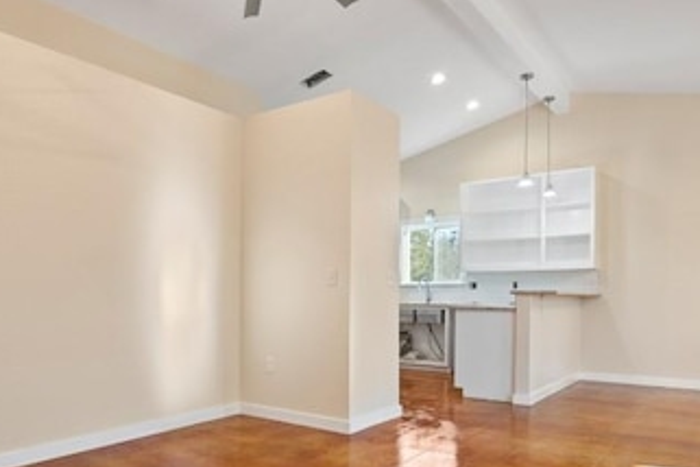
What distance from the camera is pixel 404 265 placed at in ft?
30.6

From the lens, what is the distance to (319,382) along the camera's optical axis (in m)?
4.45

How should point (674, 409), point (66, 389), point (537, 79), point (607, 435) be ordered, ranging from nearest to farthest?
point (66, 389)
point (607, 435)
point (674, 409)
point (537, 79)

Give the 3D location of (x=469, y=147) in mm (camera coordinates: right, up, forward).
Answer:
(1620, 1186, 8903)

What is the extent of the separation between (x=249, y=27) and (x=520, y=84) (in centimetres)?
372

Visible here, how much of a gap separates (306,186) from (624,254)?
4888mm

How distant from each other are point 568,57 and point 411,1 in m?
2.47

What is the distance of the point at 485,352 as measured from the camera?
620cm

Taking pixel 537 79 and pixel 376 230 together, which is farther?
pixel 537 79

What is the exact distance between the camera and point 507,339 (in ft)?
20.1

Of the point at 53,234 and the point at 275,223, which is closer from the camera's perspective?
the point at 53,234

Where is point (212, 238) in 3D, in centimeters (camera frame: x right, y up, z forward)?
(-121, -5, 471)

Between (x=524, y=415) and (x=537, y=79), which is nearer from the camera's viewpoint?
(x=524, y=415)

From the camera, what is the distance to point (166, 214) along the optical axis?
4.28 m

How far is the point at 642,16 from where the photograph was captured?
5709 mm

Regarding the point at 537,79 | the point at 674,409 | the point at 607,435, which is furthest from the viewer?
the point at 537,79

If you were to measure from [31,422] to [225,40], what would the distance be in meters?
3.67

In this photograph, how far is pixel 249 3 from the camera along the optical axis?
10.6 feet

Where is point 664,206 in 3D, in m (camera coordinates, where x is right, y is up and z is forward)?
(3.64, 0.24, 7.69)

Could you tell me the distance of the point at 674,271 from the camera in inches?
298

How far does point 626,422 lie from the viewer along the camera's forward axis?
522 centimetres

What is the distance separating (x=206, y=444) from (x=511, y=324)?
11.9 ft

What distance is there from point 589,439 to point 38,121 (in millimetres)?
4568
